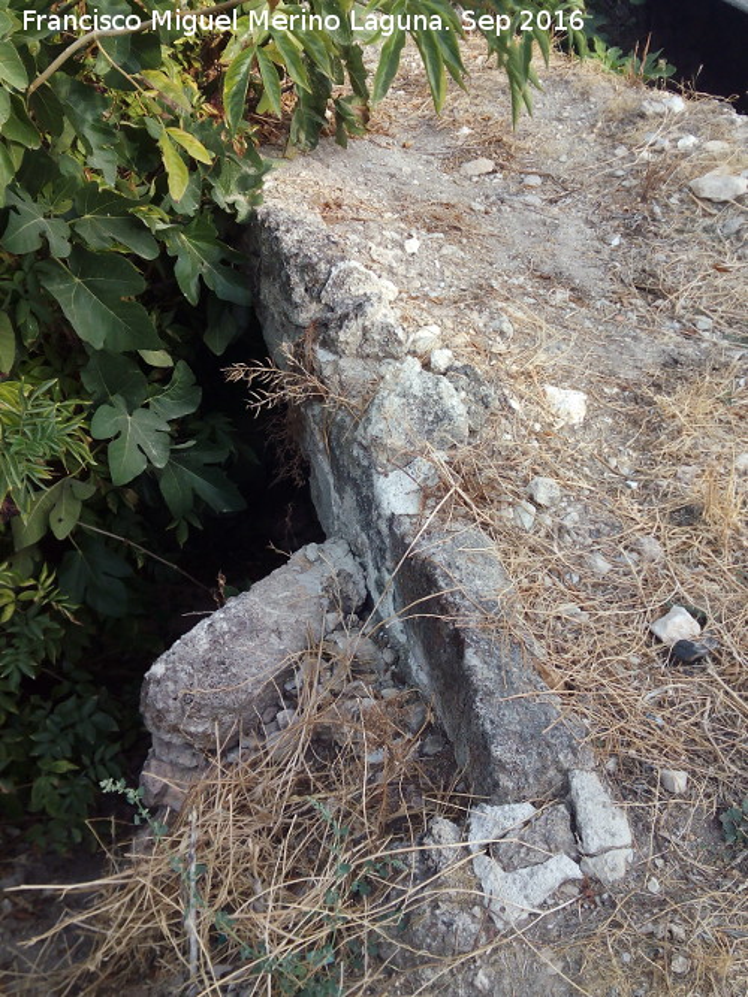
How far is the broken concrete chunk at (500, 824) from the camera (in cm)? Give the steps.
Edges: (468, 845), (534, 807)
Physical size ≈ 14.7 cm
Size in pixels = √((534 - 468)² + (845 - 807)²) = 76 px
Focal length ≈ 930 px
Distance from the camera = focal length · physical size / size in pixels = 930 · 14.7 / 76 = 179.9 cm
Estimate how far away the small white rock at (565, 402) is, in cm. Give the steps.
Edges: (545, 400), (588, 400)
Physical size ≈ 11.3 cm
Size in pixels = 588 - 545 = 43 px
Distance from the camera = focal length · physical size / size in pixels = 930 · 11.3 / 43 = 244.4 cm
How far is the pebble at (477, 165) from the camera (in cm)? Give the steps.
Edges: (460, 171), (495, 163)
Physical size ≈ 12.3 cm
Size in pixels = √((495 - 460)² + (171 - 163)²) = 36 px
Distance from the camera = focal length · physical size / size in pixels = 930 · 12.3 / 36 = 317.8 cm
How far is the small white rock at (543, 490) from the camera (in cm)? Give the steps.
Edges: (527, 492), (561, 492)
Physical size ≈ 8.1 cm
Size in pixels = 561 - 527 = 34 px
Distance from the camera = focal length · physical size / size in pixels = 930 · 8.1 / 34 = 221.6 cm
